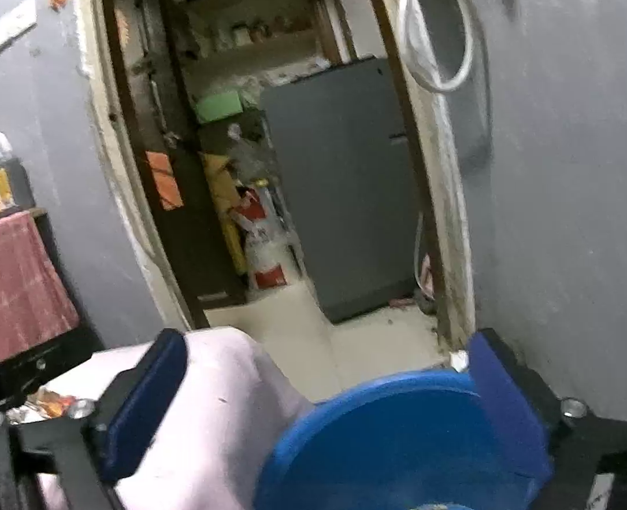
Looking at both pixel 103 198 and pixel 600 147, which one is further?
pixel 103 198

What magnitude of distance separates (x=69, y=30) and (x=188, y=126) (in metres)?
0.921

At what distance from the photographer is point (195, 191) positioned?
1.506 meters

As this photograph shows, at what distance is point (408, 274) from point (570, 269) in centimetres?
72.4

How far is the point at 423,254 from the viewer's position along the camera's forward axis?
121.9cm

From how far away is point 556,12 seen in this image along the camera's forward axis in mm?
358

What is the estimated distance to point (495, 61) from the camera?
0.576 m

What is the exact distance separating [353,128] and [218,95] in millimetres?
982

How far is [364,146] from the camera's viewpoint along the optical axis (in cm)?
109.8

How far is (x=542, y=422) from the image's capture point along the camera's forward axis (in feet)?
0.214

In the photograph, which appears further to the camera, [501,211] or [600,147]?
[501,211]

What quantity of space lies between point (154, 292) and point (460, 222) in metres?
0.756

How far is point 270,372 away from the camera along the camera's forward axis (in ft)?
1.397

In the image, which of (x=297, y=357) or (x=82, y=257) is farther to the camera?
(x=297, y=357)

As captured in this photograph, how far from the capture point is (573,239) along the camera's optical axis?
1.733 ft

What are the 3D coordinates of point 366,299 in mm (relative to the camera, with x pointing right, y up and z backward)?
(191, -162, -1283)

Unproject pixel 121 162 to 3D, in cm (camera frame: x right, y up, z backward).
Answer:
(-43.0, 20.1, -69.1)
